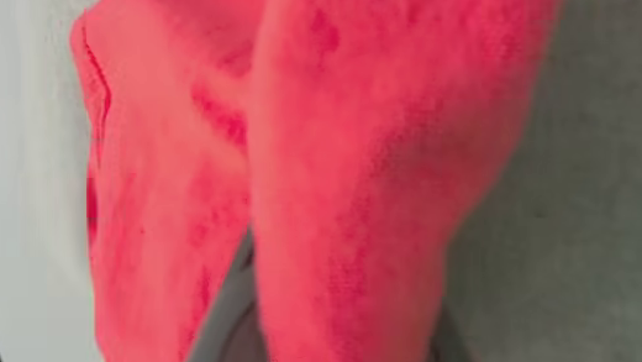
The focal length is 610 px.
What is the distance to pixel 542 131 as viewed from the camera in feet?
0.41

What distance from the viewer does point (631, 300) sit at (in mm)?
116

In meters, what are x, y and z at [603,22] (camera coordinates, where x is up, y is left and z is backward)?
(0.029, -0.052, -0.109)

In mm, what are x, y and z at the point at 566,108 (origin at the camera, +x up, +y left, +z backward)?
(14, -48, -118)

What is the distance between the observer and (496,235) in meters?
0.14

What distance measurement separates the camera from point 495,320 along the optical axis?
145 millimetres

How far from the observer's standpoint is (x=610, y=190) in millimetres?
115

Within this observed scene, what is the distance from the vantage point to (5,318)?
2.784ft

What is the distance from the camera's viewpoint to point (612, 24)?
108 mm

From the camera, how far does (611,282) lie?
119 mm

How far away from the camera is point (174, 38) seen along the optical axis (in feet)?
0.51
